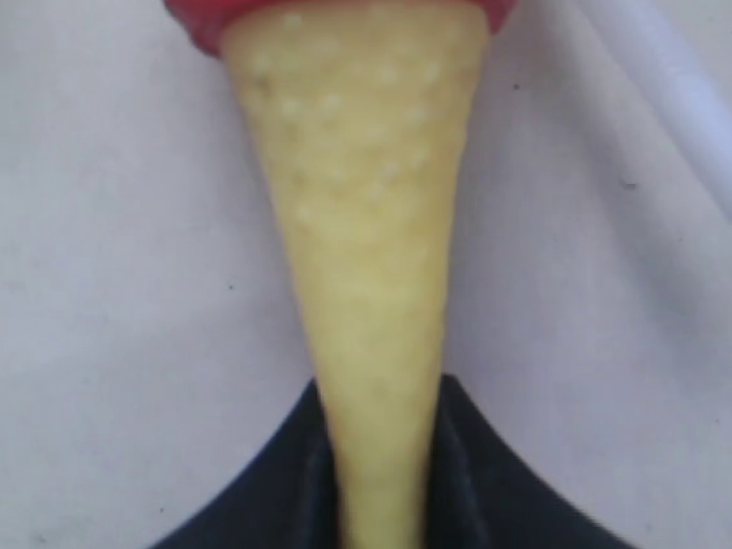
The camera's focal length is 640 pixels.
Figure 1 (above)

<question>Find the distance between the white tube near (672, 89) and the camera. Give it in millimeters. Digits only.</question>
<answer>161</answer>
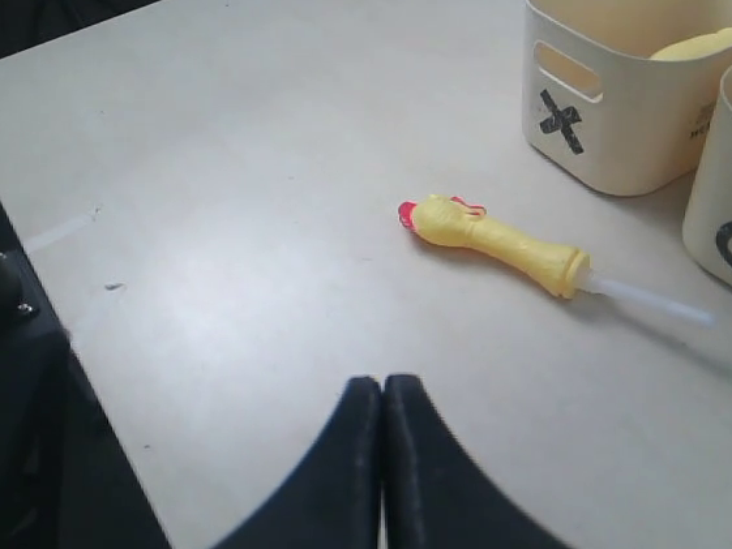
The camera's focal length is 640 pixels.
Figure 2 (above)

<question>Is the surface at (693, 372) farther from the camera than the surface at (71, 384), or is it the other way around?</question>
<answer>surface at (71, 384)</answer>
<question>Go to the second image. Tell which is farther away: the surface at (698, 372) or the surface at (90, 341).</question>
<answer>surface at (90, 341)</answer>
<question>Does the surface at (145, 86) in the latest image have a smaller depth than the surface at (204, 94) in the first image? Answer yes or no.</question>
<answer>No</answer>
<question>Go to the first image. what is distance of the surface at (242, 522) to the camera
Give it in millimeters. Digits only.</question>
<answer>73</answer>
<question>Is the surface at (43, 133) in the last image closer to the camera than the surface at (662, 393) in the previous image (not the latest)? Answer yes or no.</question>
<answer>No</answer>
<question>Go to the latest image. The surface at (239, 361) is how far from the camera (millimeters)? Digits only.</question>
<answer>494</answer>
